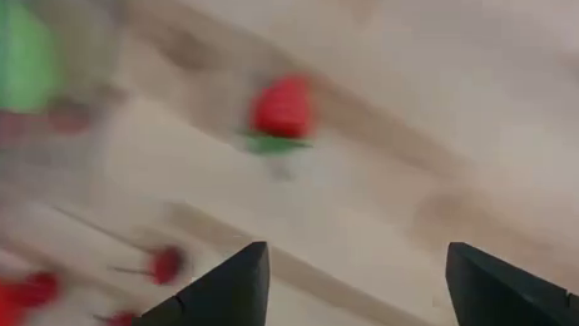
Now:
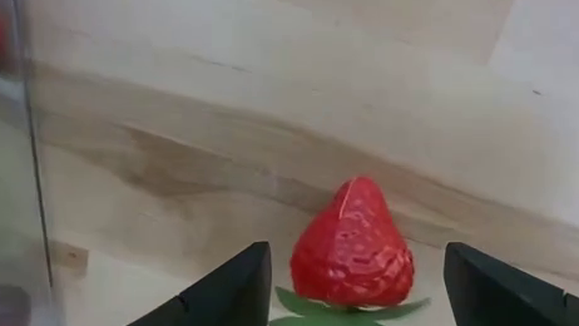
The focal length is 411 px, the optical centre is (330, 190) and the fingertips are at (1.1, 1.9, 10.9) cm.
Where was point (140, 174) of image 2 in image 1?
[169, 50]
